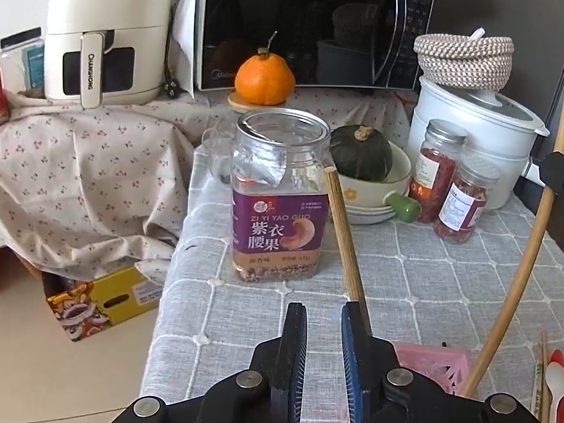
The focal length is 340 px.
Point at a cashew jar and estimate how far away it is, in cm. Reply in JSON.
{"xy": [277, 197], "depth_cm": 29.7}
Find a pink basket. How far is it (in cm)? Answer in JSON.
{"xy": [436, 364], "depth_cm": 20.7}
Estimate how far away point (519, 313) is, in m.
0.38
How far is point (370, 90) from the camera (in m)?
0.69
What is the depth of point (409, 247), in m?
0.45
